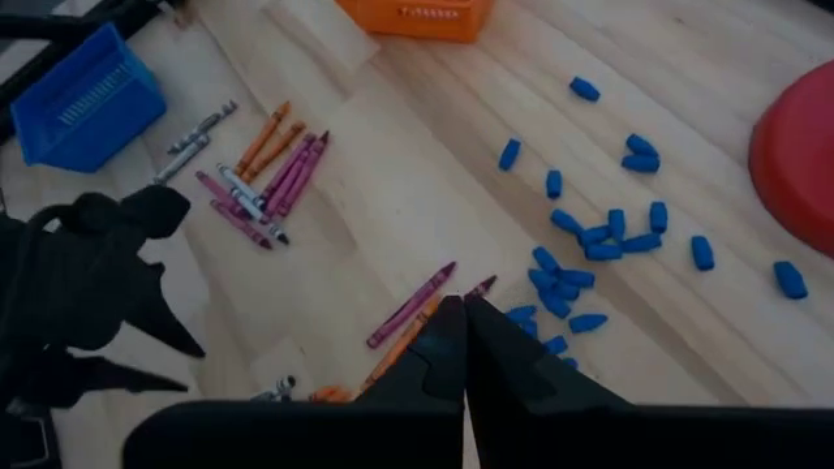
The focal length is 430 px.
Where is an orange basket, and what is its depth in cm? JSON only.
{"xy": [447, 20], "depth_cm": 37.5}
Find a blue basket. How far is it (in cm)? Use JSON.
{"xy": [76, 138], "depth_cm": 45.0}
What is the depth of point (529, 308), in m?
0.300
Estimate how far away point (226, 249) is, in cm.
40.1
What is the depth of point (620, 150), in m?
0.323
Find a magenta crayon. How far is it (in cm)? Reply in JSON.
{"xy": [409, 308], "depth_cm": 32.8}
